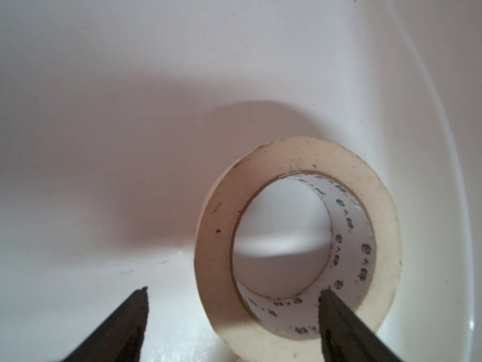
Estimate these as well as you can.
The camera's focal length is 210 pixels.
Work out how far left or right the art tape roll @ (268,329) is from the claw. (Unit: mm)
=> 19 mm to the right
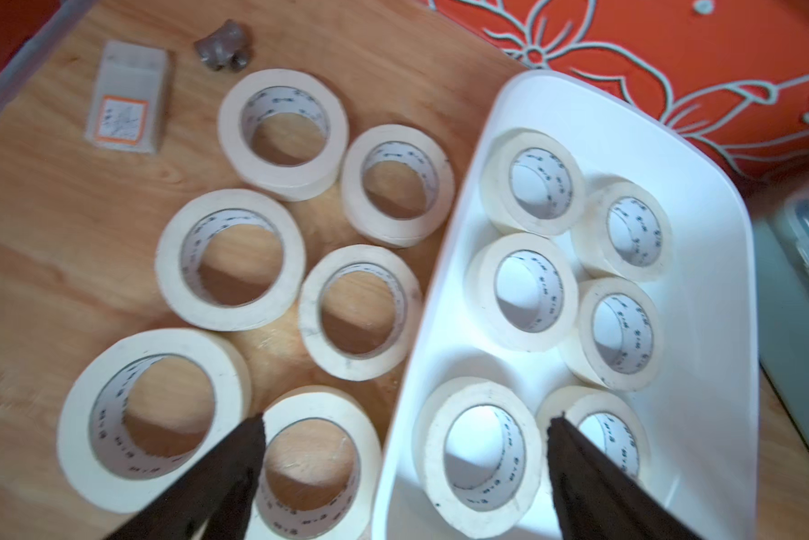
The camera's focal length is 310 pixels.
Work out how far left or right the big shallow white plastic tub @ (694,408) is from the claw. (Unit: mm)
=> 313 mm to the right
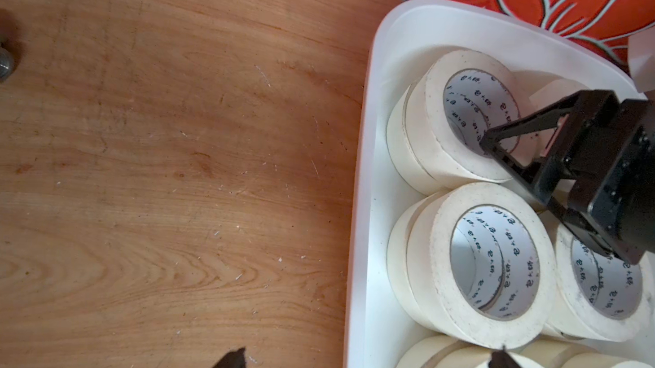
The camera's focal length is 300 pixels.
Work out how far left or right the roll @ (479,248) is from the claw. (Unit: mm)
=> 110 mm to the right
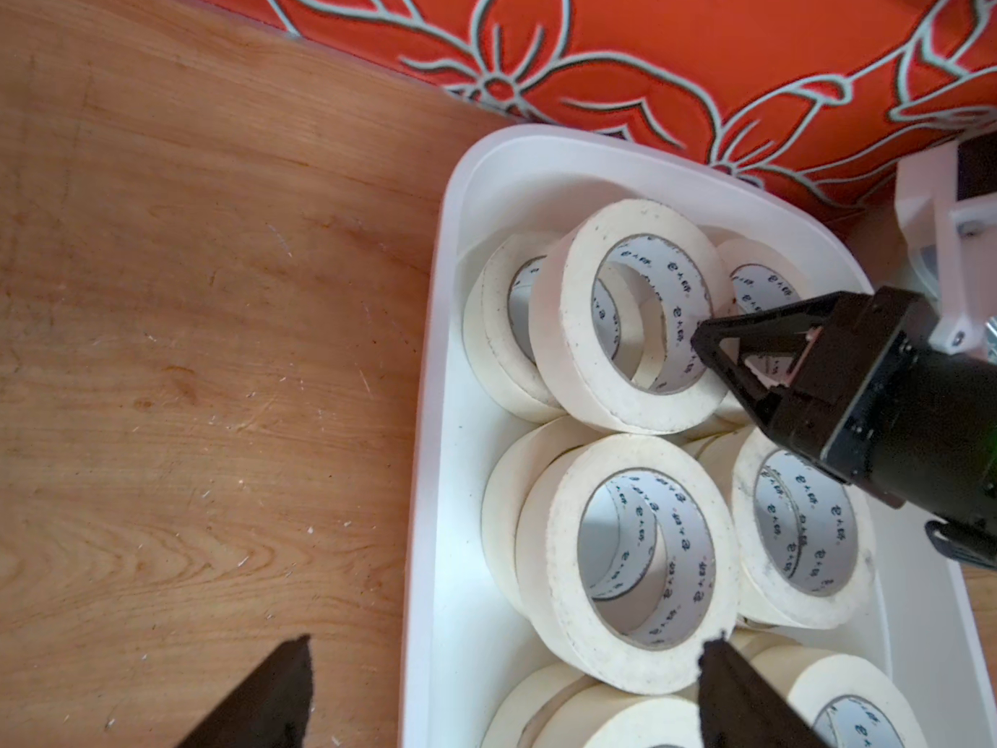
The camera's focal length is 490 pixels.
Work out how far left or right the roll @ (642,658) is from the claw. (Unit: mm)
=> 66 mm to the right
